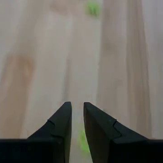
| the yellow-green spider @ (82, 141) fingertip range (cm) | 9.0 |
